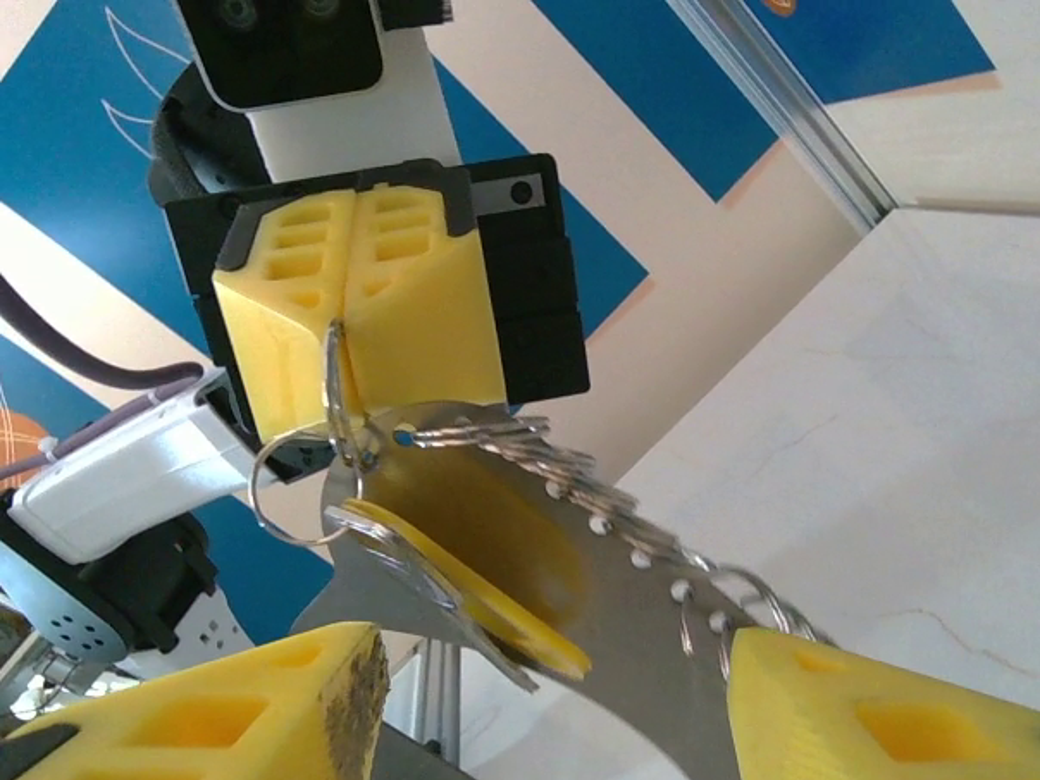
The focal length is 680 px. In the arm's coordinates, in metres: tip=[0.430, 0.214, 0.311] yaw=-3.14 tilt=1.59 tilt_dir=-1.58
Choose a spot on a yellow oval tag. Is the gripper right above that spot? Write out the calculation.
Yellow oval tag: pixel (470, 589)
Going straight down, the gripper lands: below the picture
Error right in the picture ≈ -0.009 m
Error up in the picture ≈ 0.013 m
Picture right, in the arm's axes = (cos(yaw), sin(yaw)) = (cos(-3.14), sin(-3.14)) = (-1.000, -0.002)
Picture up, in the arm's axes = (-sin(yaw), cos(yaw)) = (0.002, -1.000)
Move = error right × picture right + error up × picture up = -0.009 × (-1.000, -0.002) + 0.013 × (0.002, -1.000) = (0.009, -0.013) m
Target = tip + move = (0.430, 0.214) + (0.009, -0.013) = (0.439, 0.201) m
Distance to move = √(0.009² + (-0.013)²) = 0.016 m
Lined up (within 0.02 m)? 0.016 < 0.02, so yes
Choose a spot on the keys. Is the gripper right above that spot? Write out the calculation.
Keys: pixel (594, 496)
Going straight down, the gripper lands: below the picture
Error right in the picture ≈ 0.013 m
Error up in the picture ≈ 0.023 m
Picture right, in the arm's axes = (cos(yaw), sin(yaw)) = (cos(-3.14), sin(-3.14)) = (-1.000, -0.002)
Picture up, in the arm's axes = (-sin(yaw), cos(yaw)) = (0.002, -1.000)
Move = error right × picture right + error up × picture up = 0.013 × (-1.000, -0.002) + 0.023 × (0.002, -1.000) = (-0.013, -0.023) m
Target = tip + move = (0.430, 0.214) + (-0.013, -0.023) = (0.417, 0.191) m
Distance to move = √((-0.013)² + (-0.023)²) = 0.026 m
Lined up (within 0.02 m)? 0.026 ≥ 0.02, so no
